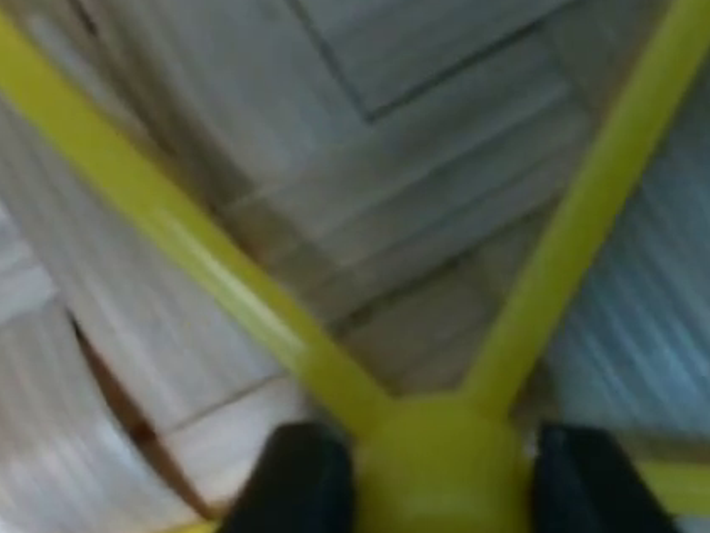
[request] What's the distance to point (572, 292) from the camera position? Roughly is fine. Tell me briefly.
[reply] 5 inches or so.
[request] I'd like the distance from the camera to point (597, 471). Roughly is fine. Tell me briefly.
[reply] Roughly 4 inches from the viewpoint.
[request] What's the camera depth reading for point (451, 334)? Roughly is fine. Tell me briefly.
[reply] Depth: 5 inches.
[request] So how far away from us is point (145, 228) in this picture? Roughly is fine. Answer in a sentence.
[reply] The camera is 5 inches from point (145, 228).
